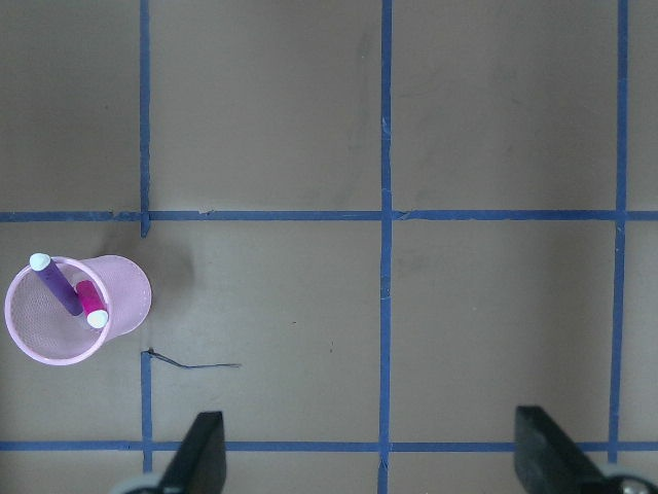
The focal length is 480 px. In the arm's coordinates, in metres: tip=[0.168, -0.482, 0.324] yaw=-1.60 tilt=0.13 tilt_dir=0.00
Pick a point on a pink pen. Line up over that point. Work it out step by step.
Pink pen: at (89, 298)
Where the gripper would land: (346, 311)
Error right in the image ≈ -0.220 m
Error up in the image ≈ 0.024 m
Image right, in the arm's axes = (cos(yaw), sin(yaw)) = (cos(-1.60), sin(-1.60)) = (-0.029, -1.000)
Image up, in the arm's axes = (-sin(yaw), cos(yaw)) = (1.000, -0.029)
Move = error right * image right + error up * image up = -0.220 * (-0.029, -1.000) + 0.024 * (1.000, -0.029) = (0.030, 0.219) m
Target = tip + move = (0.168, -0.482) + (0.030, 0.219) = (0.198, -0.263) m
Length of the move = sqrt(0.030^2 + 0.219^2) = 0.221 m
Already lined up (within 0.02 m)? 0.221 >= 0.02, so no
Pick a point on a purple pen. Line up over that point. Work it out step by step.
Purple pen: at (42, 265)
Where the gripper would land: (346, 311)
Error right in the image ≈ -0.232 m
Error up in the image ≈ 0.053 m
Image right, in the arm's axes = (cos(yaw), sin(yaw)) = (cos(-1.60), sin(-1.60)) = (-0.029, -1.000)
Image up, in the arm's axes = (-sin(yaw), cos(yaw)) = (1.000, -0.029)
Move = error right * image right + error up * image up = -0.232 * (-0.029, -1.000) + 0.053 * (1.000, -0.029) = (0.060, 0.230) m
Target = tip + move = (0.168, -0.482) + (0.060, 0.230) = (0.228, -0.252) m
Length of the move = sqrt(0.060^2 + 0.230^2) = 0.238 m
Already lined up (within 0.02 m)? 0.238 >= 0.02, so no
